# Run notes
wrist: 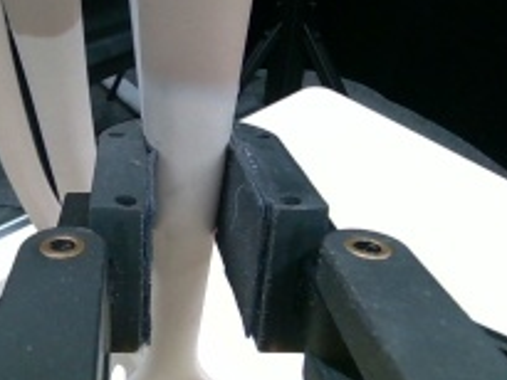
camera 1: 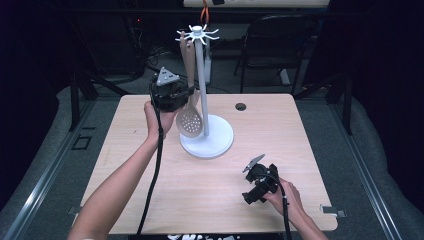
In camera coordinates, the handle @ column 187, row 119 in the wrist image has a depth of 9.1 cm.
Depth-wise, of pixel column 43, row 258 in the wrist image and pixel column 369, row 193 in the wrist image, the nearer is pixel column 43, row 258 in the wrist image.
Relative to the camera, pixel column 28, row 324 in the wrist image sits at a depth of 5.8 cm.
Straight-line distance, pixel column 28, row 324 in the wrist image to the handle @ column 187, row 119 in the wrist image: 4.6 cm.
